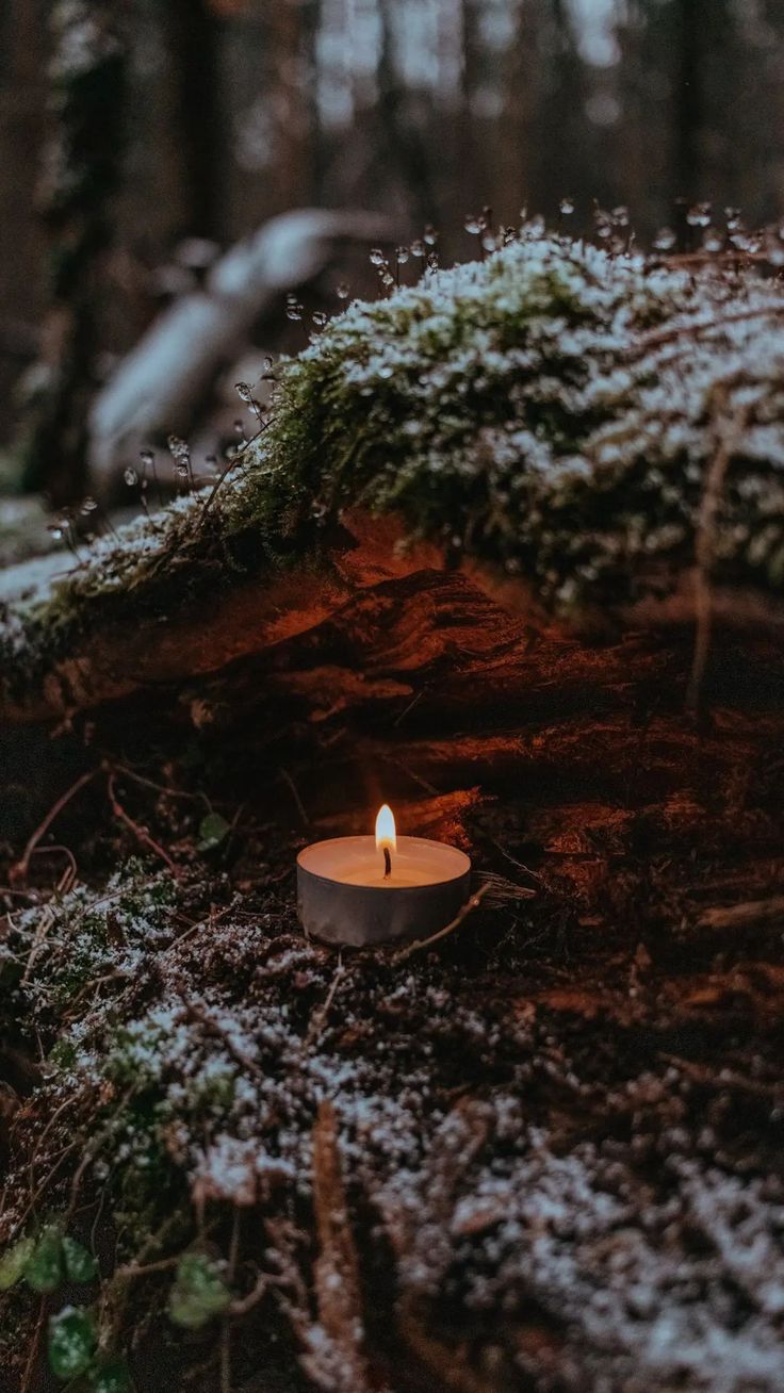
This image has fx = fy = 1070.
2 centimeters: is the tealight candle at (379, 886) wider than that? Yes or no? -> yes
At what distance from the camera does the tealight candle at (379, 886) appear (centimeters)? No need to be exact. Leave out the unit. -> 25
